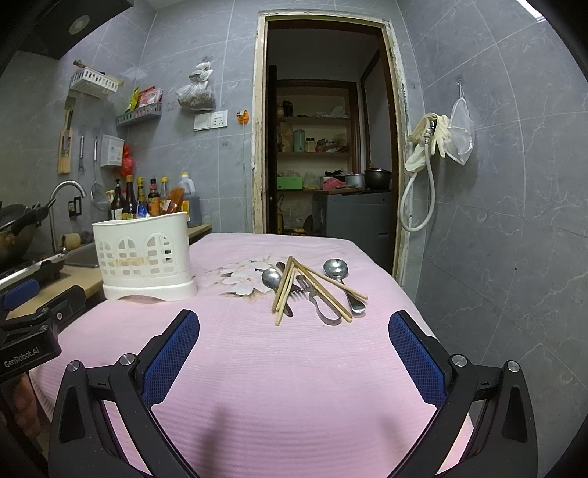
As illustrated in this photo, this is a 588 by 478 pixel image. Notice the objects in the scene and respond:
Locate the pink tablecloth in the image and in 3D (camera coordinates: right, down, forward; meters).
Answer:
(294, 368), at (0.002, 0.110, 0.182)

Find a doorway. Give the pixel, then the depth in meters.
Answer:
[323, 147], 2.139 meters

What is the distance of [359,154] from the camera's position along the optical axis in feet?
6.63

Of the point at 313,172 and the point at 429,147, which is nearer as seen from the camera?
the point at 429,147

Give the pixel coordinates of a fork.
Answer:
(296, 290)

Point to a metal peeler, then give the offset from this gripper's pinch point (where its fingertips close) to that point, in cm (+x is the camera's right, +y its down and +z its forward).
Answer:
(325, 311), offset (4.3, 4.9, 15.5)

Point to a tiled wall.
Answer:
(496, 221)

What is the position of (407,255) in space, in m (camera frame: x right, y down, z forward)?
(0.582, 0.048, 1.036)

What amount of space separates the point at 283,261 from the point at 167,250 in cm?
25.4

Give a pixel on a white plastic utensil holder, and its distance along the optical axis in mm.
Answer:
(143,254), 281 mm

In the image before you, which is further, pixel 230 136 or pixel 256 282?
pixel 230 136

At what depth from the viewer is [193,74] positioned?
75.5 cm

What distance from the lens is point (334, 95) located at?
2008 millimetres

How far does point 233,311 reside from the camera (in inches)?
11.08

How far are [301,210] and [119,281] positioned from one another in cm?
202.3

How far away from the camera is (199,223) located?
97.3 cm

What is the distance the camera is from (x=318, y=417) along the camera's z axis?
127 millimetres

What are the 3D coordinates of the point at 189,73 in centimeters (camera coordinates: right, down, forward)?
(-53.2, -89.5, 83.1)

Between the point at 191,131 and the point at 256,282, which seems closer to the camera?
the point at 256,282

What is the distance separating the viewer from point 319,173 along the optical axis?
7.287 ft

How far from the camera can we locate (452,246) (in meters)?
0.77

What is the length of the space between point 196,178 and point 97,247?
781 millimetres

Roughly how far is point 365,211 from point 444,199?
0.59m
